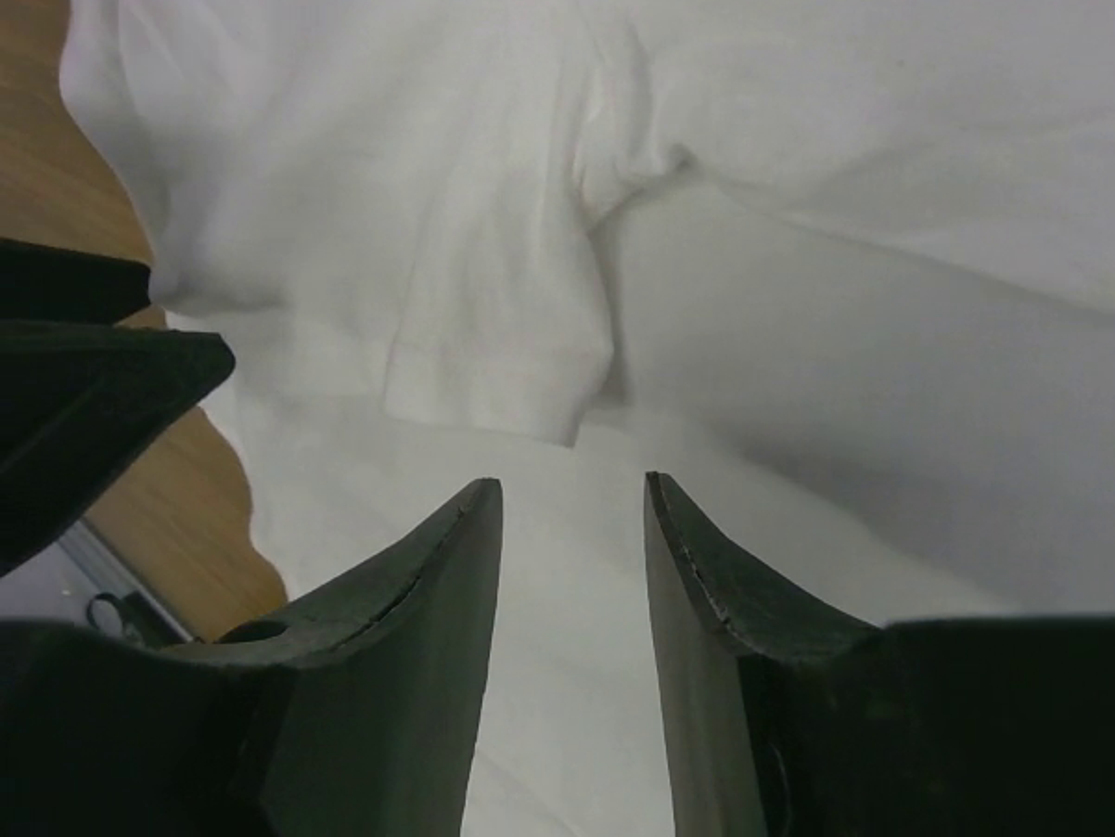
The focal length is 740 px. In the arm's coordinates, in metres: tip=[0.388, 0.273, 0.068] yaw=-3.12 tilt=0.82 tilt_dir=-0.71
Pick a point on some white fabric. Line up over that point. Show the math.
White fabric: at (381, 151)
Going straight down, the gripper lands at: (660, 439)
Offset right in the picture: about -0.090 m
Offset up in the picture: about 0.063 m
Picture right, in the arm's axes = (cos(yaw), sin(yaw)) = (cos(-3.12), sin(-3.12)) = (-1.000, -0.022)
Picture up, in the arm's axes = (-sin(yaw), cos(yaw)) = (0.022, -1.000)
Move = offset right * picture right + offset up * picture up = -0.090 * (-1.000, -0.022) + 0.063 * (0.022, -1.000) = (0.091, -0.061) m
New position = tip + move = (0.388, 0.273) + (0.091, -0.061) = (0.479, 0.212) m
Length of the move = sqrt(0.091^2 + (-0.061)^2) = 0.110 m
Lined up before the move (within 0.02 m)? 0.110 >= 0.02, so no
